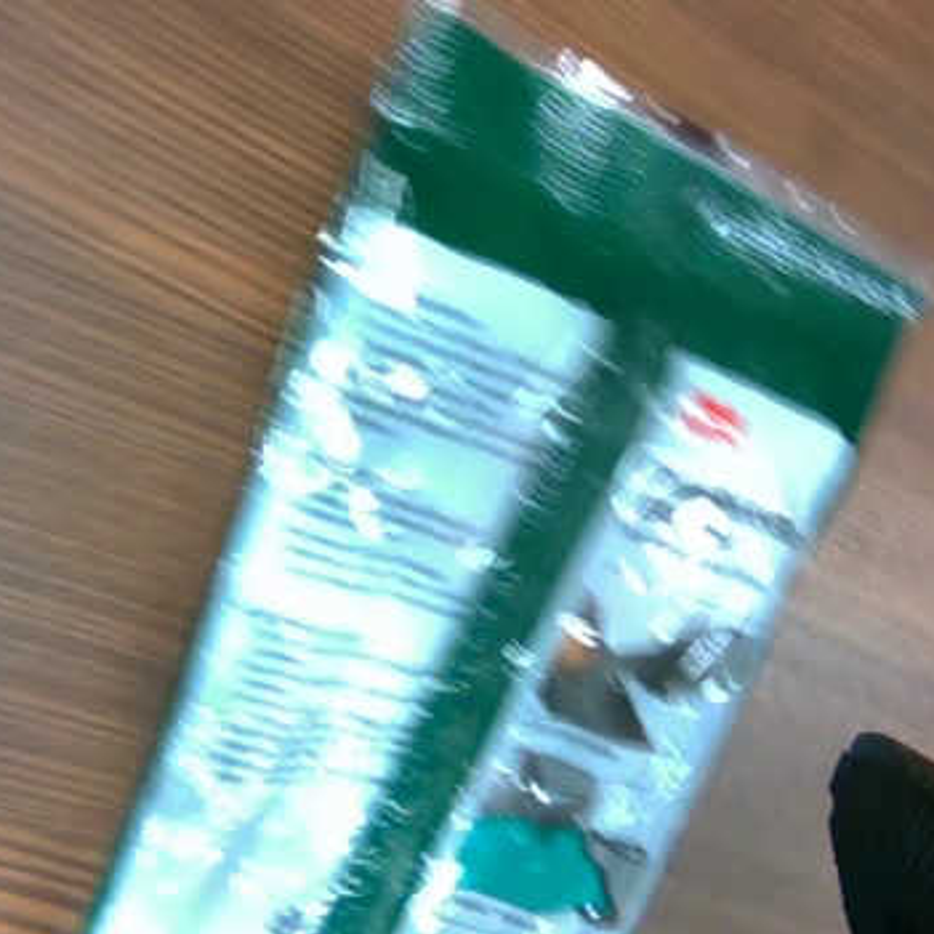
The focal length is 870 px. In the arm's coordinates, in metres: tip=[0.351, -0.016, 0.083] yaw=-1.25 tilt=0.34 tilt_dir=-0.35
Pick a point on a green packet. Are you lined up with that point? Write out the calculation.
Green packet: pixel (600, 323)
Where the gripper would land: (304, 569)
Gap right in the image ≈ 0.062 m
Gap up in the image ≈ 0.049 m
Image right, in the arm's axes = (cos(yaw), sin(yaw)) = (cos(-1.25), sin(-1.25)) = (0.315, -0.949)
Image up, in the arm's axes = (-sin(yaw), cos(yaw)) = (0.949, 0.315)
Move = gap right × image right + gap up × image up = 0.062 × (0.315, -0.949) + 0.049 × (0.949, 0.315) = (0.066, -0.043) m
New position = tip + move = (0.351, -0.016) + (0.066, -0.043) = (0.417, -0.059) m
Distance to move = √(0.066² + (-0.043)²) = 0.079 m
Lined up (within 0.02 m)? 0.079 ≥ 0.02, so no
